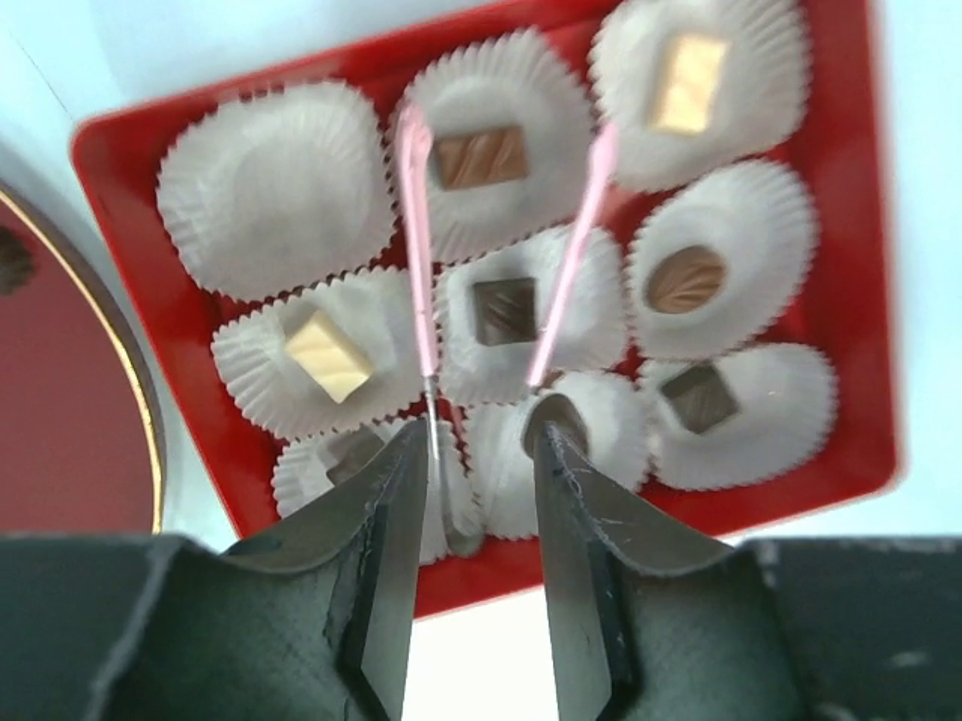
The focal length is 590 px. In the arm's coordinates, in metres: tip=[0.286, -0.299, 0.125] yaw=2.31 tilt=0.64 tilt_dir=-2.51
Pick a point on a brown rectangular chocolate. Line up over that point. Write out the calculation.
Brown rectangular chocolate: pixel (489, 156)
Where the gripper would land: (464, 351)
Error right in the image ≈ 0.011 m
Error up in the image ≈ 0.076 m
Image right, in the arm's axes = (cos(yaw), sin(yaw)) = (cos(2.31), sin(2.31)) = (-0.674, 0.739)
Image up, in the arm's axes = (-sin(yaw), cos(yaw)) = (-0.739, -0.674)
Move = error right · image right + error up · image up = 0.011 · (-0.674, 0.739) + 0.076 · (-0.739, -0.674) = (-0.064, -0.043) m
Target = tip + move = (0.286, -0.299) + (-0.064, -0.043) = (0.222, -0.342) m
Distance to move = √((-0.064)² + (-0.043)²) = 0.077 m
Lined up already (within 0.02 m)? 0.077 ≥ 0.02, so no
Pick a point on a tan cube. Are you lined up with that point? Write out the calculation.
Tan cube: pixel (319, 346)
Where the gripper would land: (464, 351)
Error right in the image ≈ -0.058 m
Error up in the image ≈ 0.004 m
Image right, in the arm's axes = (cos(yaw), sin(yaw)) = (cos(2.31), sin(2.31)) = (-0.674, 0.739)
Image up, in the arm's axes = (-sin(yaw), cos(yaw)) = (-0.739, -0.674)
Move = error right · image right + error up · image up = -0.058 · (-0.674, 0.739) + 0.004 · (-0.739, -0.674) = (0.036, -0.046) m
Target = tip + move = (0.286, -0.299) + (0.036, -0.046) = (0.322, -0.345) m
Distance to move = √(0.036² + (-0.046)²) = 0.058 m
Lined up (within 0.02 m)? 0.058 ≥ 0.02, so no
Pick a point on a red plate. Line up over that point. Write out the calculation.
Red plate: pixel (839, 316)
Where the gripper would land: (464, 351)
Error right in the image ≈ 0.147 m
Error up in the image ≈ 0.015 m
Image right, in the arm's axes = (cos(yaw), sin(yaw)) = (cos(2.31), sin(2.31)) = (-0.674, 0.739)
Image up, in the arm's axes = (-sin(yaw), cos(yaw)) = (-0.739, -0.674)
Move = error right · image right + error up · image up = 0.147 · (-0.674, 0.739) + 0.015 · (-0.739, -0.674) = (-0.110, 0.099) m
Target = tip + move = (0.286, -0.299) + (-0.110, 0.099) = (0.176, -0.200) m
Distance to move = √((-0.110)² + 0.099²) = 0.148 m
Lined up already (within 0.02 m)? 0.148 ≥ 0.02, so no
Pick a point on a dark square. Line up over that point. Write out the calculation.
Dark square: pixel (699, 397)
Where the gripper would land: (464, 351)
Error right in the image ≈ 0.102 m
Error up in the image ≈ -0.023 m
Image right, in the arm's axes = (cos(yaw), sin(yaw)) = (cos(2.31), sin(2.31)) = (-0.674, 0.739)
Image up, in the arm's axes = (-sin(yaw), cos(yaw)) = (-0.739, -0.674)
Move = error right · image right + error up · image up = 0.102 · (-0.674, 0.739) + (-0.023) · (-0.739, -0.674) = (-0.052, 0.091) m
Target = tip + move = (0.286, -0.299) + (-0.052, 0.091) = (0.234, -0.208) m
Distance to move = √((-0.052)² + 0.091²) = 0.105 m
Lined up already (within 0.02 m)? 0.105 ≥ 0.02, so no
